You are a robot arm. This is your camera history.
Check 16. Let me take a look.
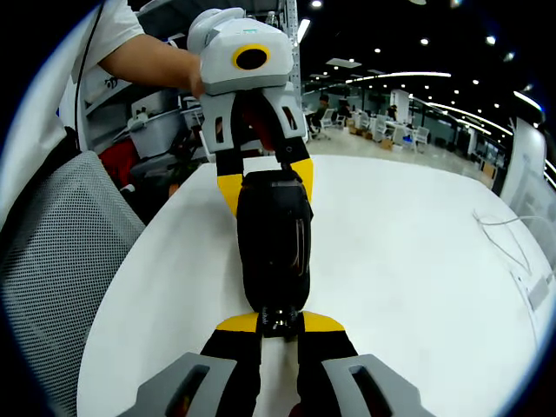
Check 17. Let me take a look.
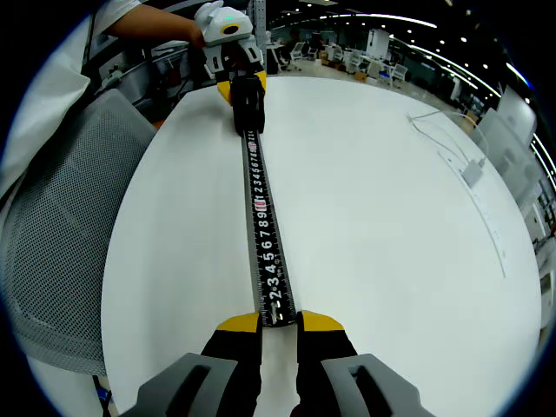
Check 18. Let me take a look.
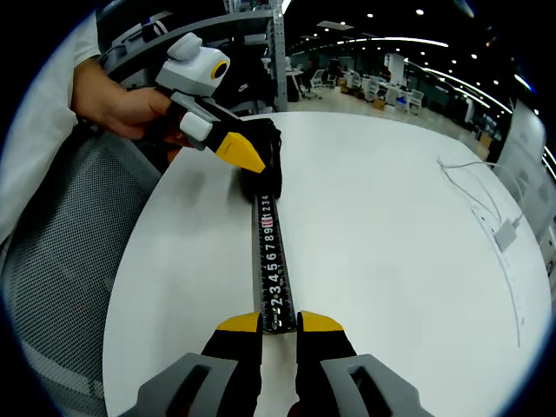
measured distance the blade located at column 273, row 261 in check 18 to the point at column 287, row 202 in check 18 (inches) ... 3.8
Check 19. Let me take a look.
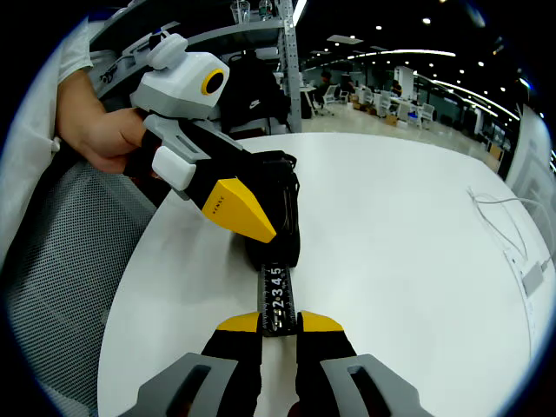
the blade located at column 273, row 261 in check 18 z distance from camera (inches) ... 5.3
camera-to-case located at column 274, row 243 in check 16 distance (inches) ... 3.9
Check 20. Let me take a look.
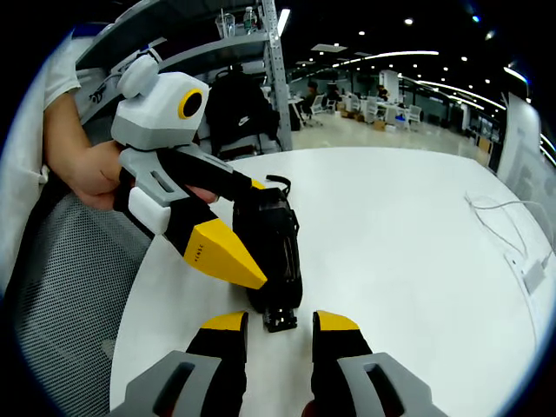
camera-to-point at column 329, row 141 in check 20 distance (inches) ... 99.4
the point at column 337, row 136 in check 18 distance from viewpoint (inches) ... 13.4
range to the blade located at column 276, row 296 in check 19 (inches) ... 4.6
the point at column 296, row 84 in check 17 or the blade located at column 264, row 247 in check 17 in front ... blade located at column 264, row 247 in check 17
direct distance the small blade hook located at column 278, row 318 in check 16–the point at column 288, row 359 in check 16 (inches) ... 1.3
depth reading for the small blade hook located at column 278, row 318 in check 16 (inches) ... 4.2
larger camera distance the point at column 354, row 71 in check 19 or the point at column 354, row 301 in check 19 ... point at column 354, row 71 in check 19
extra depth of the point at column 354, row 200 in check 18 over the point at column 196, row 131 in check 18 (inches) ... 2.6
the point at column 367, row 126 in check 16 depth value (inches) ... 133.0
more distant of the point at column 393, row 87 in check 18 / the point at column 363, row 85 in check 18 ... point at column 363, row 85 in check 18
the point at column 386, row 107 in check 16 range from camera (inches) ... 148.8
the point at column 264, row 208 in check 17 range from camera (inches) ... 6.3
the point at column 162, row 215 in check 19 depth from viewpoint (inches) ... 9.3
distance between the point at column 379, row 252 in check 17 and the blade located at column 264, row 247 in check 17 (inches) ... 4.1
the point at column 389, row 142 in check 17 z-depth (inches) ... 9.9
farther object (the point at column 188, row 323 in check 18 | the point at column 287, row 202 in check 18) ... point at column 287, row 202 in check 18
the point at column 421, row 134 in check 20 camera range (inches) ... 108.3
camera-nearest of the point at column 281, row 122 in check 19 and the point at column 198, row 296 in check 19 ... point at column 198, row 296 in check 19
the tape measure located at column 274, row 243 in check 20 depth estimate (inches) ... 4.9
